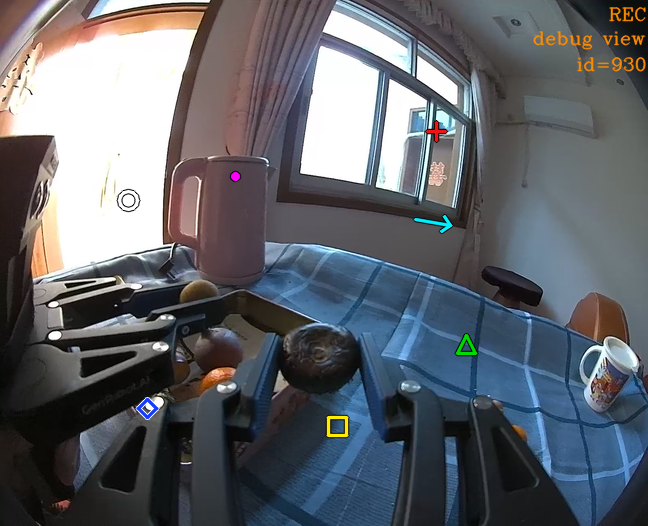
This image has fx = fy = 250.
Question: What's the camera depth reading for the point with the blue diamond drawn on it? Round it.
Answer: About 6 cm.

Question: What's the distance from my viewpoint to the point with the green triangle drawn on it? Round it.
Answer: About 31 cm.

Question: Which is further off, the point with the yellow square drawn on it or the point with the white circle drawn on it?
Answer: The point with the white circle drawn on it.

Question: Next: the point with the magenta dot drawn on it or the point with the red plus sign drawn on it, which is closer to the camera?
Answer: The point with the magenta dot drawn on it.

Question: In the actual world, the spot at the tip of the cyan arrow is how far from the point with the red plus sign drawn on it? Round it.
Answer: About 85 cm.

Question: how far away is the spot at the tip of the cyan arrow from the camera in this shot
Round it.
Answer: About 195 cm.

